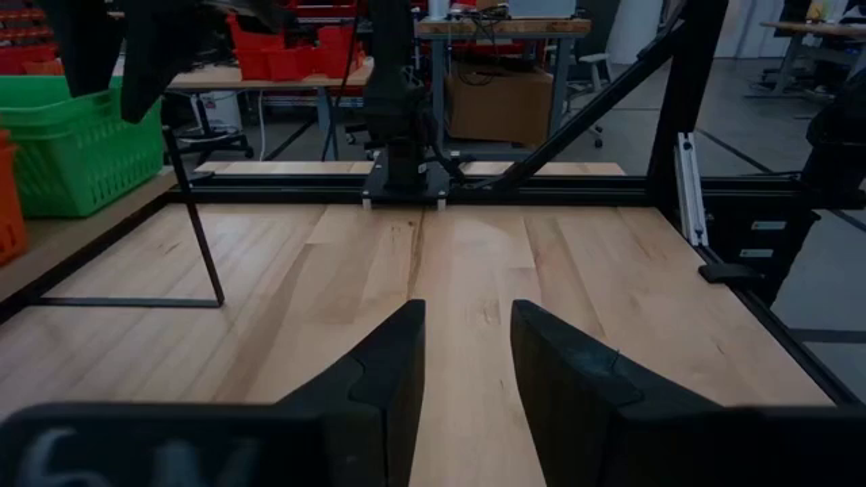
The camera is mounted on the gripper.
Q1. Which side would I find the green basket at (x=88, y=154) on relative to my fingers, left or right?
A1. left

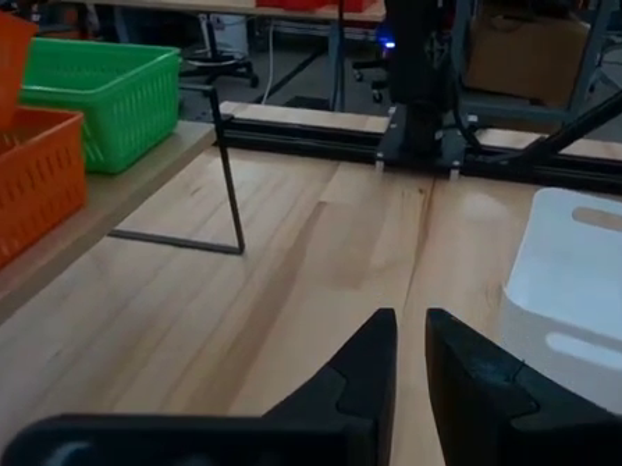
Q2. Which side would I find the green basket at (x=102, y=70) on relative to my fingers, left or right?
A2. left

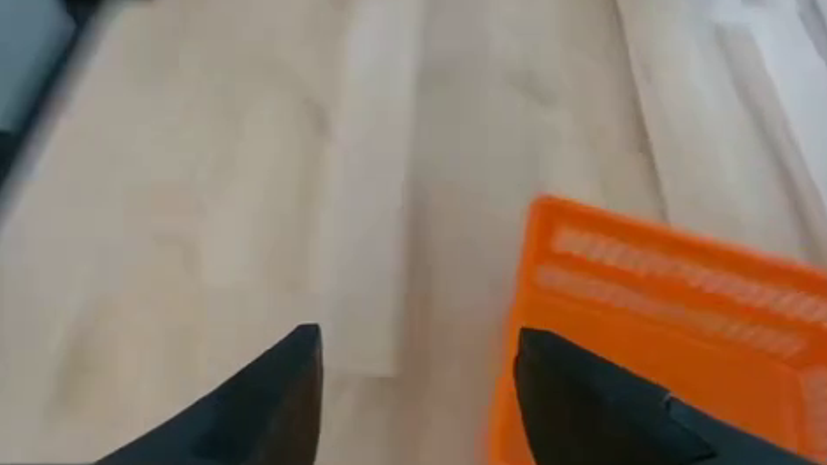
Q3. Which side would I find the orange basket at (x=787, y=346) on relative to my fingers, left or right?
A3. right

